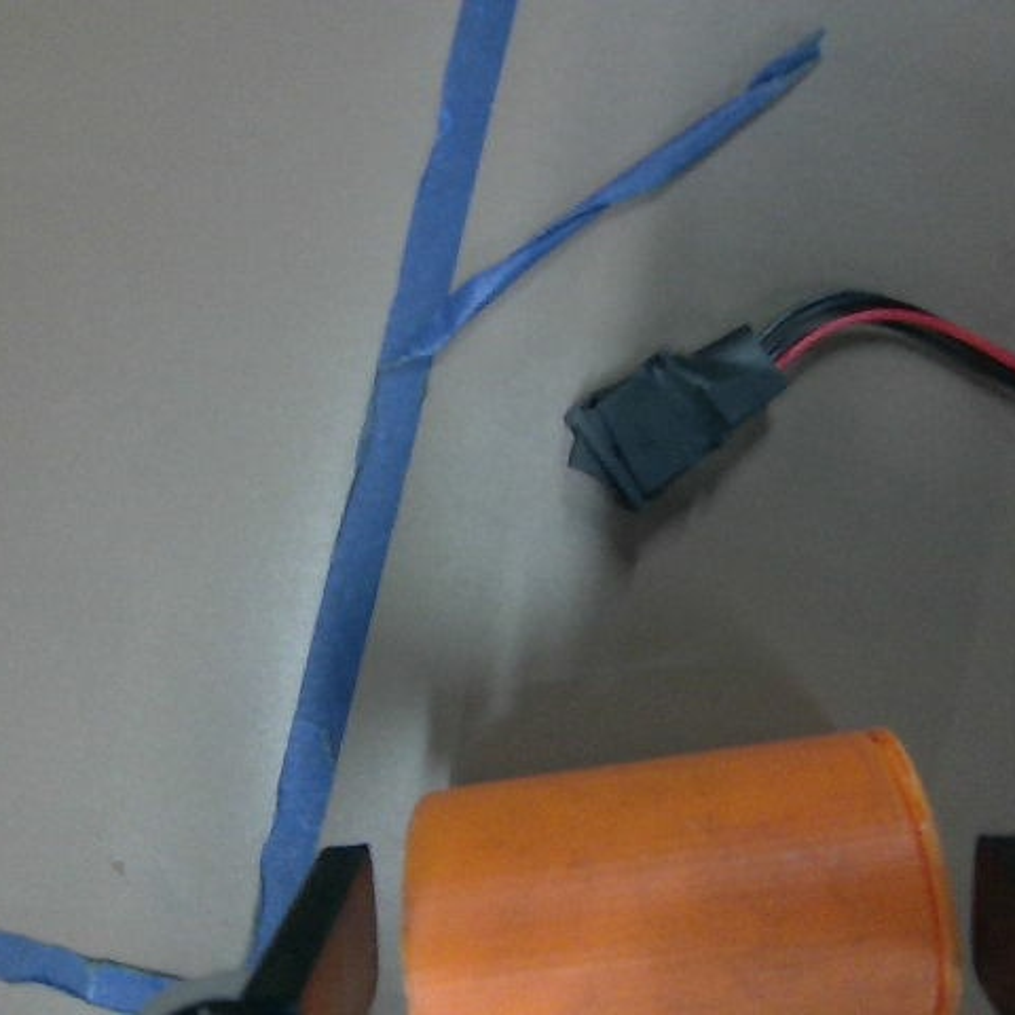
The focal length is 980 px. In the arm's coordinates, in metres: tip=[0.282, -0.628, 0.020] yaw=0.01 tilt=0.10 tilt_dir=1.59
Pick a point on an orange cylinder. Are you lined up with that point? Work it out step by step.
Orange cylinder: pixel (679, 868)
Spot straight below the gripper: (665, 862)
Gap right in the picture ≈ 0.002 m
Gap up in the picture ≈ 0.005 m
Picture right, in the arm's axes = (cos(yaw), sin(yaw)) = (cos(0.01), sin(0.01)) = (1.000, 0.010)
Picture up, in the arm's axes = (-sin(yaw), cos(yaw)) = (-0.010, 1.000)
Move = gap right × picture right + gap up × picture up = 0.002 × (1.000, 0.010) + 0.005 × (-0.010, 1.000) = (0.002, 0.005) m
Target = tip + move = (0.282, -0.628) + (0.002, 0.005) = (0.284, -0.623) m
Length of the move = √(0.002² + 0.005²) = 0.005 m
Lined up (within 0.02 m)? 0.005 < 0.02, so yes
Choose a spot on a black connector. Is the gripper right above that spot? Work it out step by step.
Black connector: pixel (669, 423)
Spot straight below the gripper: (665, 862)
Gap right in the picture ≈ 0.003 m
Gap up in the picture ≈ 0.073 m
Picture right, in the arm's axes = (cos(yaw), sin(yaw)) = (cos(0.01), sin(0.01)) = (1.000, 0.010)
Picture up, in the arm's axes = (-sin(yaw), cos(yaw)) = (-0.010, 1.000)
Move = gap right × picture right + gap up × picture up = 0.003 × (1.000, 0.010) + 0.073 × (-0.010, 1.000) = (0.002, 0.073) m
Target = tip + move = (0.282, -0.628) + (0.002, 0.073) = (0.284, -0.555) m
Length of the move = √(0.002² + 0.073²) = 0.073 m
Lined up (within 0.02 m)? 0.073 ≥ 0.02, so no
